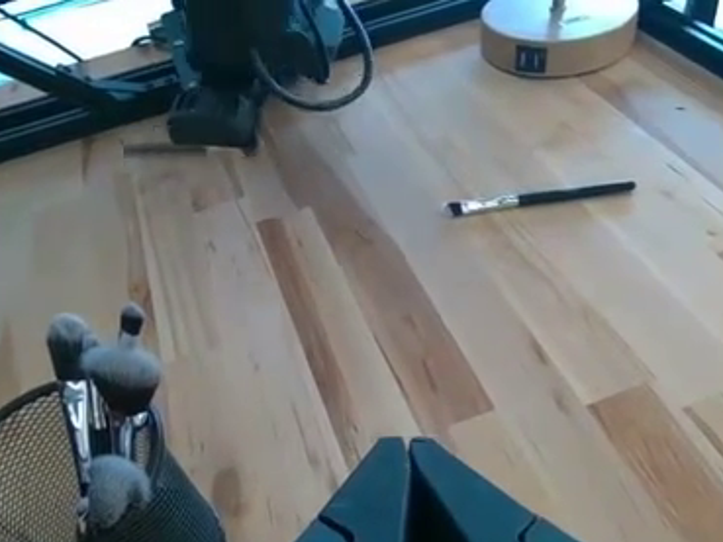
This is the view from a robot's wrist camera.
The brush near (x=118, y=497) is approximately 2 cm in width.
